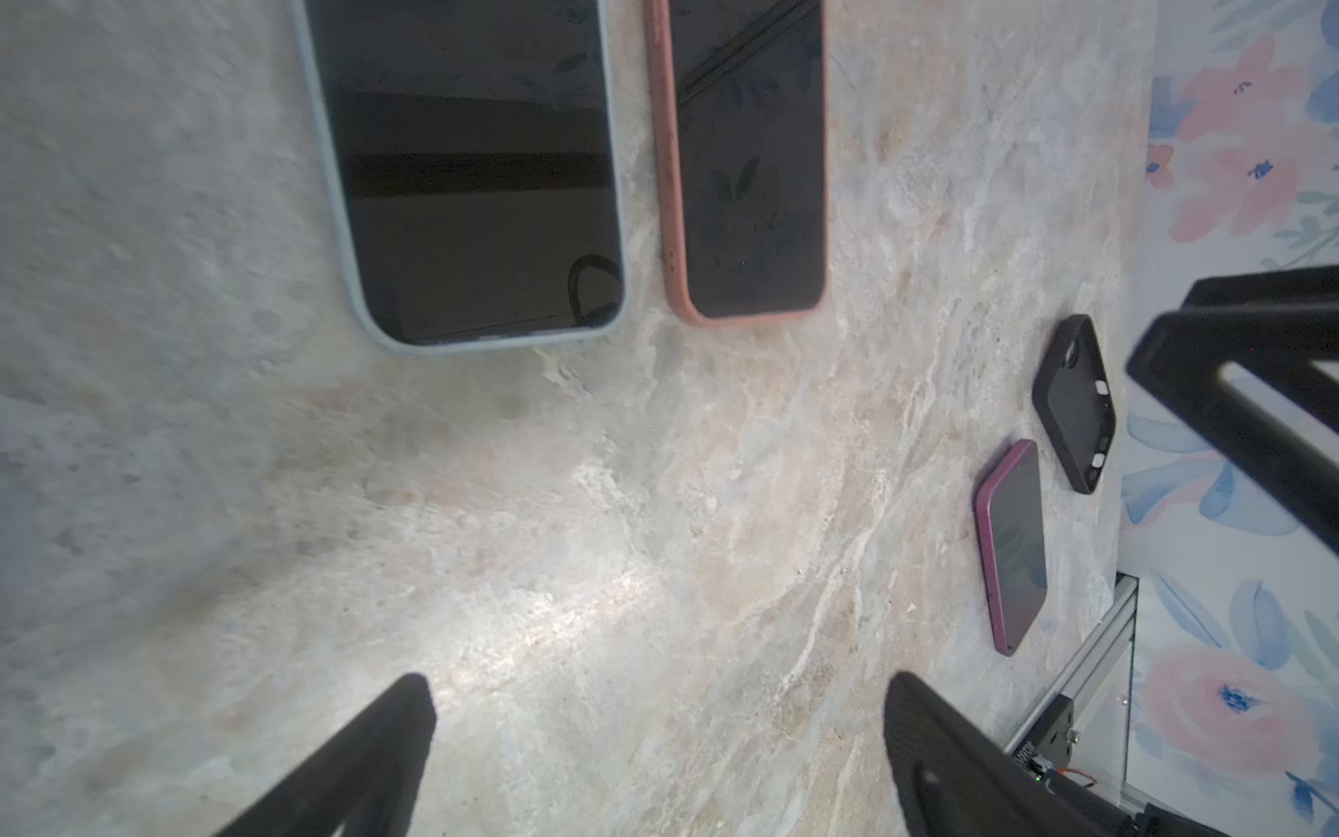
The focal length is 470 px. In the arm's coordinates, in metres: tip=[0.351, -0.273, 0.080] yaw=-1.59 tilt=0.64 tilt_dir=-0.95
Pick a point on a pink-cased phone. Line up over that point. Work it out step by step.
Pink-cased phone: at (671, 178)
Going straight down, the gripper lands at: (544, 577)
Offset right in the picture ≈ 0.041 m
Offset up in the picture ≈ 0.120 m
Picture right, in the arm's axes = (cos(yaw), sin(yaw)) = (cos(-1.59), sin(-1.59)) = (-0.019, -1.000)
Picture up, in the arm's axes = (-sin(yaw), cos(yaw)) = (1.000, -0.019)
Move = offset right × picture right + offset up × picture up = 0.041 × (-0.019, -1.000) + 0.120 × (1.000, -0.019) = (0.119, -0.043) m
Target = tip + move = (0.351, -0.273) + (0.119, -0.043) = (0.470, -0.316) m
Distance to move = √(0.119² + (-0.043)²) = 0.127 m
Lined up before the move (within 0.02 m)? 0.127 ≥ 0.02, so no
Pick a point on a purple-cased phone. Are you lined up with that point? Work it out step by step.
Purple-cased phone: at (1011, 533)
Going straight down, the gripper lands at: (544, 577)
Offset right in the picture ≈ 0.325 m
Offset up in the picture ≈ -0.039 m, after correcting for the viewing angle (in raw pixels, the point is above the landing spot)
Picture right, in the arm's axes = (cos(yaw), sin(yaw)) = (cos(-1.59), sin(-1.59)) = (-0.019, -1.000)
Picture up, in the arm's axes = (-sin(yaw), cos(yaw)) = (1.000, -0.019)
Move = offset right × picture right + offset up × picture up = 0.325 × (-0.019, -1.000) + (-0.039) × (1.000, -0.019) = (-0.045, -0.324) m
Target = tip + move = (0.351, -0.273) + (-0.045, -0.324) = (0.306, -0.597) m
Distance to move = √((-0.045)² + (-0.324)²) = 0.327 m
Lined up (within 0.02 m)? 0.327 ≥ 0.02, so no
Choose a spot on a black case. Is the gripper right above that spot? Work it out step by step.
Black case: at (1076, 411)
Going straight down, the gripper lands at: (544, 577)
Offset right in the picture ≈ 0.430 m
Offset up in the picture ≈ 0.036 m
Picture right, in the arm's axes = (cos(yaw), sin(yaw)) = (cos(-1.59), sin(-1.59)) = (-0.019, -1.000)
Picture up, in the arm's axes = (-sin(yaw), cos(yaw)) = (1.000, -0.019)
Move = offset right × picture right + offset up × picture up = 0.430 × (-0.019, -1.000) + 0.036 × (1.000, -0.019) = (0.028, -0.431) m
Target = tip + move = (0.351, -0.273) + (0.028, -0.431) = (0.379, -0.704) m
Distance to move = √(0.028² + (-0.431)²) = 0.432 m
Lined up (within 0.02 m)? 0.432 ≥ 0.02, so no
